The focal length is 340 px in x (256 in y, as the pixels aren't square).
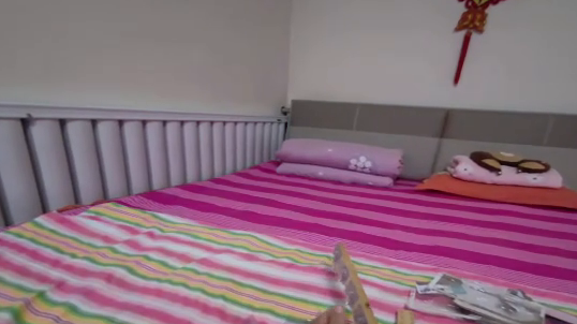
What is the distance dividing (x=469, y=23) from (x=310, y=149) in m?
1.295

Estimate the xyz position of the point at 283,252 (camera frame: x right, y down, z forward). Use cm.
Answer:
(-1.2, 31.7, 86.0)

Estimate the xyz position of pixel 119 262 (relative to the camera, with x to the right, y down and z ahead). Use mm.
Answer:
(-386, 307, 763)

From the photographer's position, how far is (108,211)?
1.071m

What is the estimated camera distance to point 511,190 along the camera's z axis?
4.979ft

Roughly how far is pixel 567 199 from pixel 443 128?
0.855 metres

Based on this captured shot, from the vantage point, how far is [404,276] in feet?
2.421

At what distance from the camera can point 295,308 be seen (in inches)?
23.64

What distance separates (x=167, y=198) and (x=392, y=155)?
1.154 metres

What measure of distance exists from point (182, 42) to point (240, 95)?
0.428 meters

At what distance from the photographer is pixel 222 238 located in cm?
92.5

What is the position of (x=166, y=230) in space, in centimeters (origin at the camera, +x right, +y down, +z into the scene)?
(-35.5, 26.8, 97.6)

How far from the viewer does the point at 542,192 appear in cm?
149.5

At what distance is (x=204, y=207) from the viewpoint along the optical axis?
1243 millimetres

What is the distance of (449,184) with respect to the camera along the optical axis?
1.612 metres

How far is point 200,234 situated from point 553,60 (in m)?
2.259

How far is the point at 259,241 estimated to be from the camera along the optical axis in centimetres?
91.9
